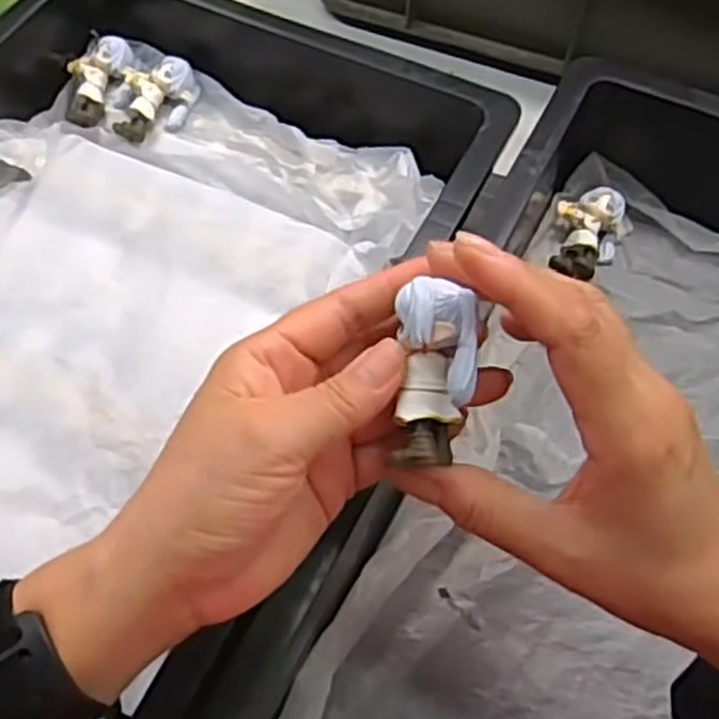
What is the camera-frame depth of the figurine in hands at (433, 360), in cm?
26.1
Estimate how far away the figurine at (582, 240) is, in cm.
49.4
